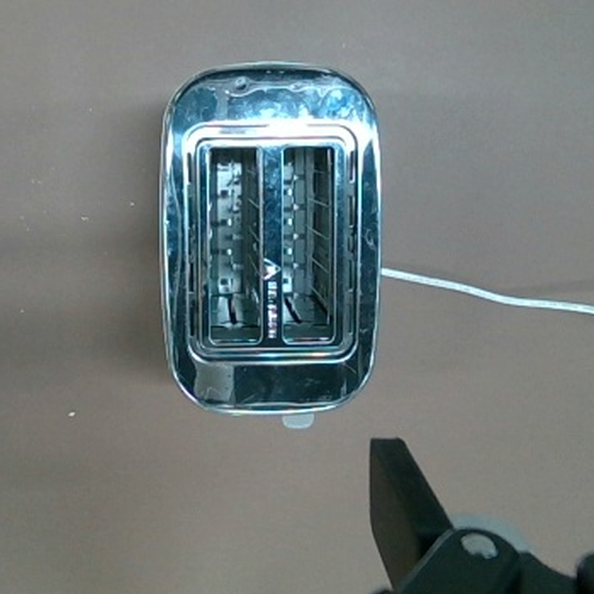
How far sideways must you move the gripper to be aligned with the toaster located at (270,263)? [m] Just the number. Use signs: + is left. -0.049
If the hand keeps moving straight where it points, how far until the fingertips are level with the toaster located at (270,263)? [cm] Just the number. 29.7
